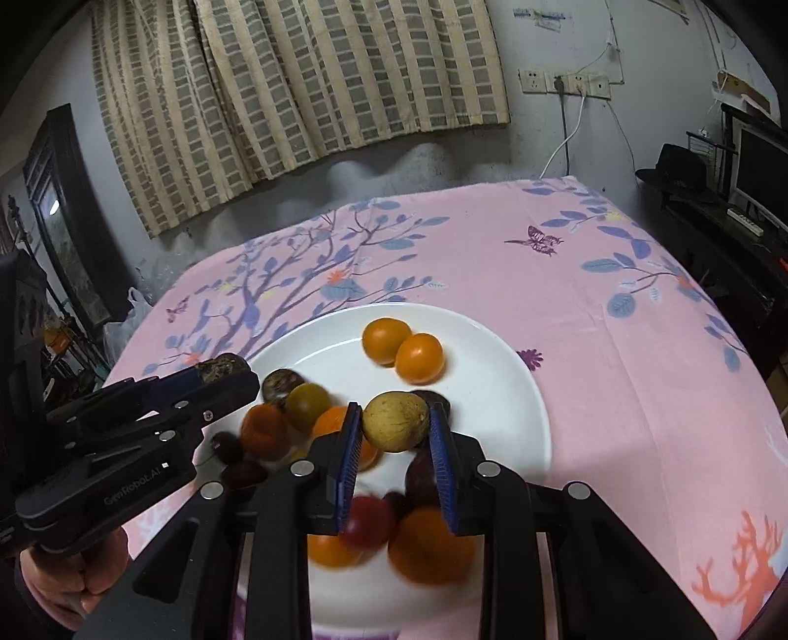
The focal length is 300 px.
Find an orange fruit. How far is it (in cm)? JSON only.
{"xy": [384, 334], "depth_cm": 23.6}
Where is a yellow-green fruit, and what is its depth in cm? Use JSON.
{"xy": [395, 423], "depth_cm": 10.8}
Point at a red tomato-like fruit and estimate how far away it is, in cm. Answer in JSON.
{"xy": [373, 521], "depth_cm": 12.1}
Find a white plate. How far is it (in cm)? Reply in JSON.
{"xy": [496, 400], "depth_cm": 19.7}
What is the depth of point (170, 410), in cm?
9.7
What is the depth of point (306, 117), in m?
0.71
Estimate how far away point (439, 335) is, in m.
0.25
